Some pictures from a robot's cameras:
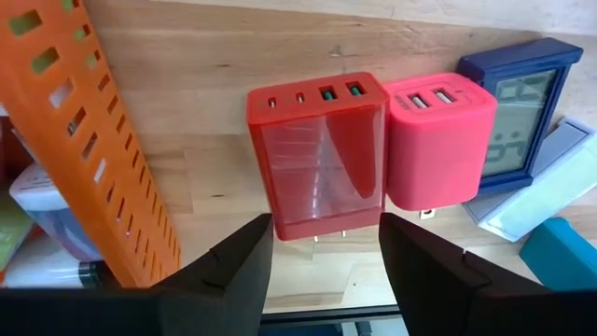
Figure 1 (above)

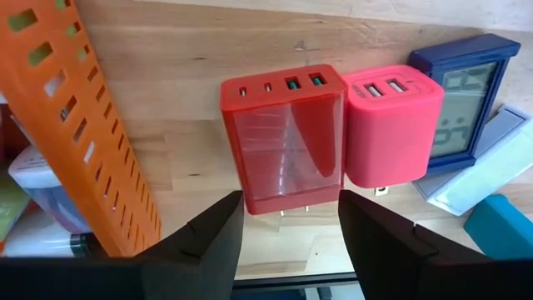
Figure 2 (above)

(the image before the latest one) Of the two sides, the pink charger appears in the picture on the right.
